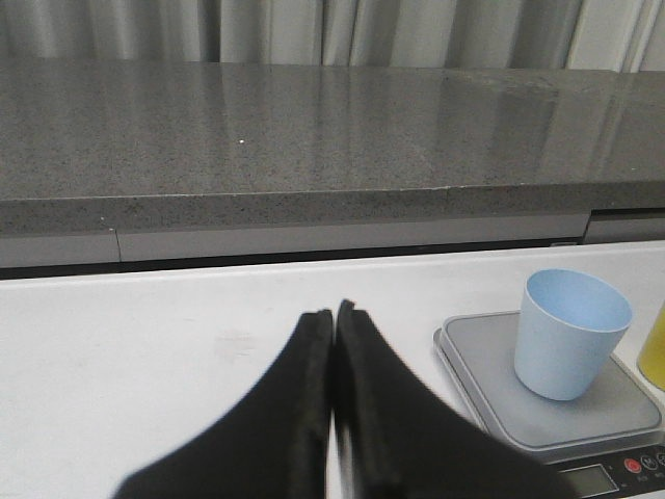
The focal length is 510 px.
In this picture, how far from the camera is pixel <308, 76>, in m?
1.019 meters

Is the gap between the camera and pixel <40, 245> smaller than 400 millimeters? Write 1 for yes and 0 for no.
0

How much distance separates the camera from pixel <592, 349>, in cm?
35.6 centimeters

